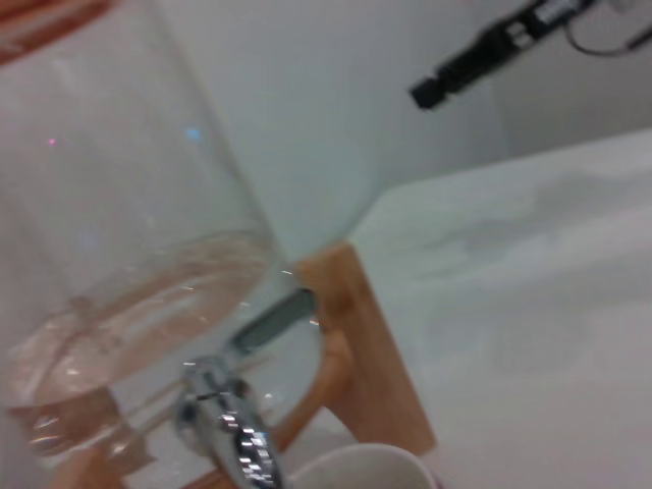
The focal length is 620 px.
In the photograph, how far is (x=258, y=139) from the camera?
655 millimetres

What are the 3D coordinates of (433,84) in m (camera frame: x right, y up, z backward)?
(0.090, 0.130, -0.494)

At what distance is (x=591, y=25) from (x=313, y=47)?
0.552 metres

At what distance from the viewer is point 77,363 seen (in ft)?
0.872

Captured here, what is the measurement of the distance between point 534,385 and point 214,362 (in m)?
0.244

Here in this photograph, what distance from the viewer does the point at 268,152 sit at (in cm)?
66.6

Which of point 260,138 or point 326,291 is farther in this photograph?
point 260,138

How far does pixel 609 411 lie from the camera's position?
1.136 ft

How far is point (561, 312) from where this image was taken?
0.442 metres

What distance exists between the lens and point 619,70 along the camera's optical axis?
103.1 cm

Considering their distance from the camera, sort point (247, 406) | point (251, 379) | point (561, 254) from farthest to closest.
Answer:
1. point (561, 254)
2. point (251, 379)
3. point (247, 406)

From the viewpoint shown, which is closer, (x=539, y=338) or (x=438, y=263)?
(x=539, y=338)

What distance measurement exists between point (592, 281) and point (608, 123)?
73.0cm

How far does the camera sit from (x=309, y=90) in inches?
28.74

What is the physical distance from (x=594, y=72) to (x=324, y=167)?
0.588 meters

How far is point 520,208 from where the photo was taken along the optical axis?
24.16 inches

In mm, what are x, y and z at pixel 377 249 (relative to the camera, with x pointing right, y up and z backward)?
(63, -2, -668)

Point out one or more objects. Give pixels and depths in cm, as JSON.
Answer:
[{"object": "faucet", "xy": [233, 434], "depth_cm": 21.8}]
